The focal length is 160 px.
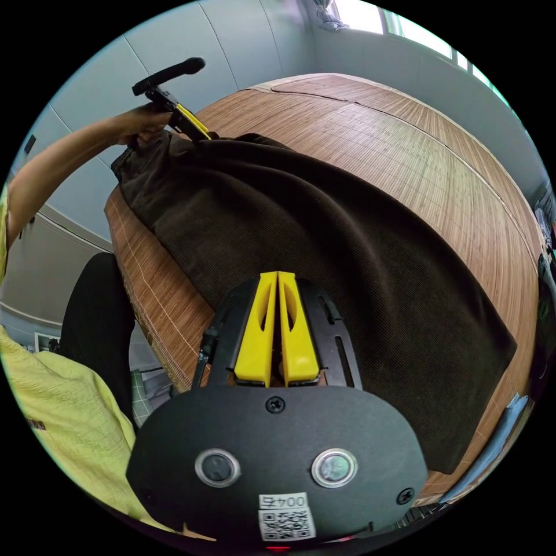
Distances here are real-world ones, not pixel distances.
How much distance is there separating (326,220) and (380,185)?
6.13 inches

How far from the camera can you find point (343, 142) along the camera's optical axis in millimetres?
264

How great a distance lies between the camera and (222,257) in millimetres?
211

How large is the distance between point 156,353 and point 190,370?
9.9 cm

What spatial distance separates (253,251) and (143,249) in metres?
0.260

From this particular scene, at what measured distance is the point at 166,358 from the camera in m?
0.203

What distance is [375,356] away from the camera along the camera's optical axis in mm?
151

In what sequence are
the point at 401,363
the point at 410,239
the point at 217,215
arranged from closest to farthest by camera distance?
the point at 401,363 → the point at 410,239 → the point at 217,215

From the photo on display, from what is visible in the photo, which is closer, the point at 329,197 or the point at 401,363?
the point at 401,363

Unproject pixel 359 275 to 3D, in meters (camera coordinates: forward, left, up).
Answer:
(0.175, -0.100, 0.005)

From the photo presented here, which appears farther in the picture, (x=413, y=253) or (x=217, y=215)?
(x=217, y=215)

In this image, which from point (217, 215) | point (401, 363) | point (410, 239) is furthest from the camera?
point (217, 215)

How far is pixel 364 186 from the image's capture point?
19.4cm

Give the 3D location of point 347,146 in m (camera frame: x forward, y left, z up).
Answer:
(0.257, -0.155, 0.286)

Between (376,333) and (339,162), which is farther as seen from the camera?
(339,162)

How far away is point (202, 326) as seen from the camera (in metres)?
0.200

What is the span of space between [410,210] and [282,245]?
0.198 meters

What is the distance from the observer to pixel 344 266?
0.181 m

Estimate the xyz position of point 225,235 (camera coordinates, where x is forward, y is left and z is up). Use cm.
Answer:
(22.1, 7.1, 6.4)

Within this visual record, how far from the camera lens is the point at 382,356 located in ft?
0.491

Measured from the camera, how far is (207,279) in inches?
8.08

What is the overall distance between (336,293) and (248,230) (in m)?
0.141
